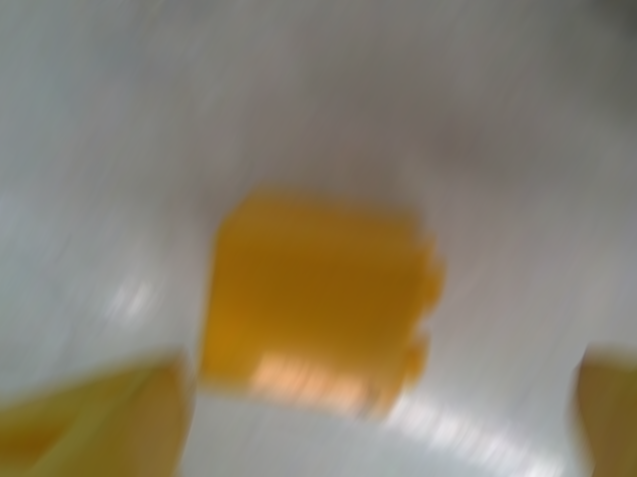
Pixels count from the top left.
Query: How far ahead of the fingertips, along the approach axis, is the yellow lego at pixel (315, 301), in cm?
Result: 1.0 cm.
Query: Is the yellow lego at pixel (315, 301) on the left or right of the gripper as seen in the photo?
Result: Left.
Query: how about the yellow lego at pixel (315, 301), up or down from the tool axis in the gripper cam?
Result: Up.
